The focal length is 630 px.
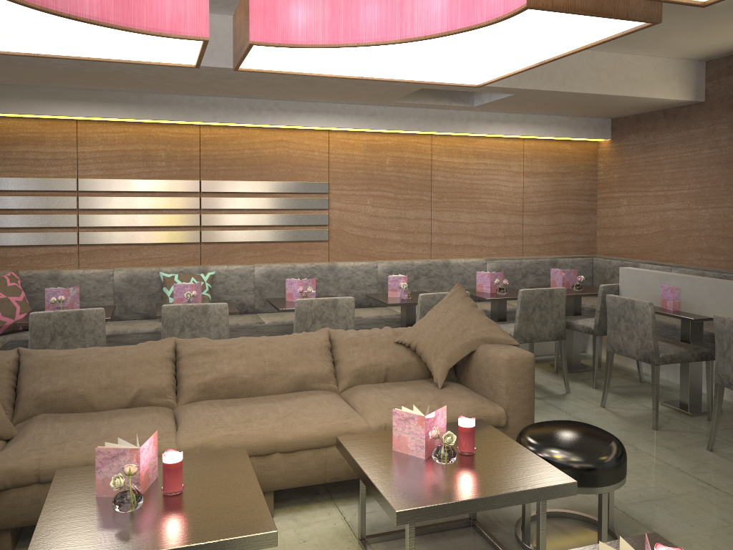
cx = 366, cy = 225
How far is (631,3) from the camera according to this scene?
1883 millimetres

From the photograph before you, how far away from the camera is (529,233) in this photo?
611 centimetres

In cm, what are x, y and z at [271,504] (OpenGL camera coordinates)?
(-41, -119, -270)

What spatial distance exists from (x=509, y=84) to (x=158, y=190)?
280 centimetres

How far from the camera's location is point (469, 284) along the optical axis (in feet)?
18.7

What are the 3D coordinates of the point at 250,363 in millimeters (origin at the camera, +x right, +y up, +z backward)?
(-569, -676, -3095)

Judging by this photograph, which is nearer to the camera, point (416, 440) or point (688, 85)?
point (416, 440)

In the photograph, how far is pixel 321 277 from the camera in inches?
207

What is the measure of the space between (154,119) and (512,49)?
3.29 m

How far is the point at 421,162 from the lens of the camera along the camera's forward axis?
5717 millimetres

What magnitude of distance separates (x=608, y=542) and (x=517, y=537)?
87 centimetres

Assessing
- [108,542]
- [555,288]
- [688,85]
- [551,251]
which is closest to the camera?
[108,542]

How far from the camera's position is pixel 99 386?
287 cm

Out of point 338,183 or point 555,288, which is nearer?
point 555,288

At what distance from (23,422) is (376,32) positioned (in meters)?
2.23

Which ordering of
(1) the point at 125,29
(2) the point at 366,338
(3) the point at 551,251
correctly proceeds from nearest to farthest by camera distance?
(1) the point at 125,29
(2) the point at 366,338
(3) the point at 551,251

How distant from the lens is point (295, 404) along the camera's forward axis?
2984 millimetres

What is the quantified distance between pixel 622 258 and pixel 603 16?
4.40 metres

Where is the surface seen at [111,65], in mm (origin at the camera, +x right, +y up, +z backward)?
(-1545, 966, -3831)

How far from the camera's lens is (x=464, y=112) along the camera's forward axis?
18.5 ft

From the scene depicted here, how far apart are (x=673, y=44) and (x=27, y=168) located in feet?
15.8

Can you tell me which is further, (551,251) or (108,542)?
(551,251)

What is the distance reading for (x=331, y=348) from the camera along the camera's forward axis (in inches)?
132
